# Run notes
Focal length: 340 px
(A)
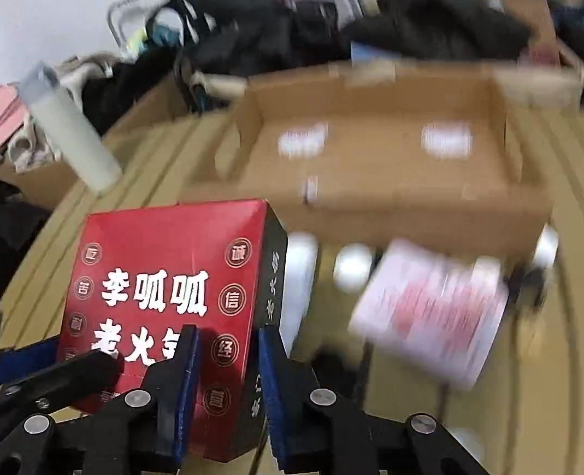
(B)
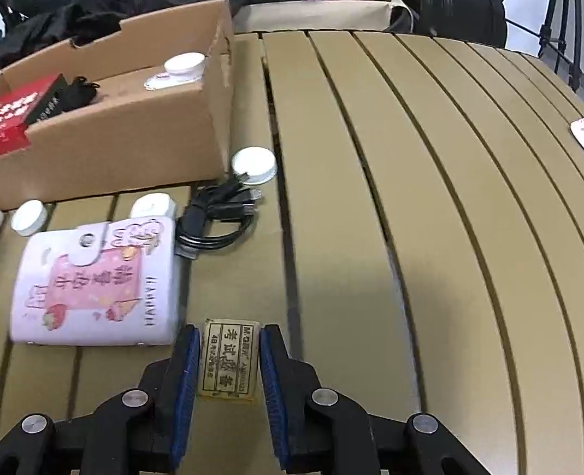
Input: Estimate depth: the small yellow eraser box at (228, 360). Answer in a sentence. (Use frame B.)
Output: I'd estimate 4.4 inches.
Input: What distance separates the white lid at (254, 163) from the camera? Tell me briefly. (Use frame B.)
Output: About 8.5 inches.
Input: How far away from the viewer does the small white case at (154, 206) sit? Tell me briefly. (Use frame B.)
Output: 7.7 inches.
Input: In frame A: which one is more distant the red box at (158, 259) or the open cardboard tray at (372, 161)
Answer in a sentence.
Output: The open cardboard tray is the more distant one.
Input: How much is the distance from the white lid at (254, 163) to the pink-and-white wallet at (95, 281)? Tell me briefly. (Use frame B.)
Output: 4.9 inches
